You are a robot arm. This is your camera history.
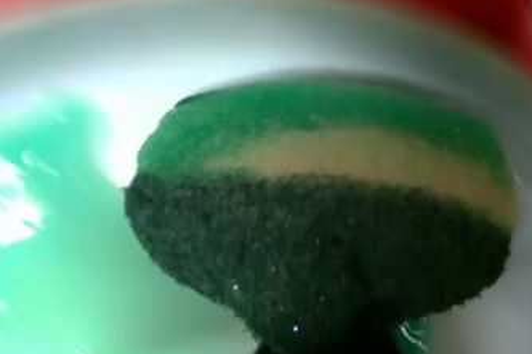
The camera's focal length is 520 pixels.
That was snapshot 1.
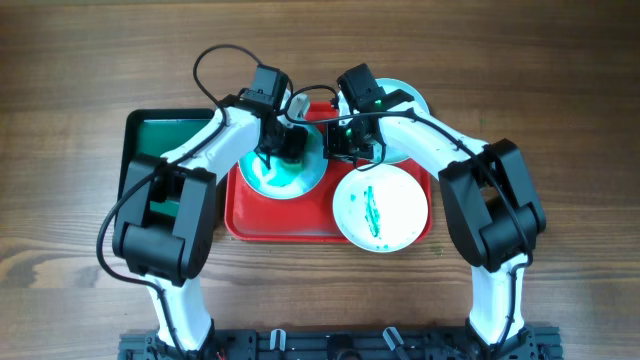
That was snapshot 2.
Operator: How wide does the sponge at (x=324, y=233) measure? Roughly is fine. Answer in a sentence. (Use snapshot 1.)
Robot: I'd put it at 42 mm.
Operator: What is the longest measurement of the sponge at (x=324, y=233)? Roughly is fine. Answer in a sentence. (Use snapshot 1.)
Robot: My estimate is 66 mm.
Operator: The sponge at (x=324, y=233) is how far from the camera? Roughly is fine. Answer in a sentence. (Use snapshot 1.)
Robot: The sponge at (x=324, y=233) sits about 78 mm away.
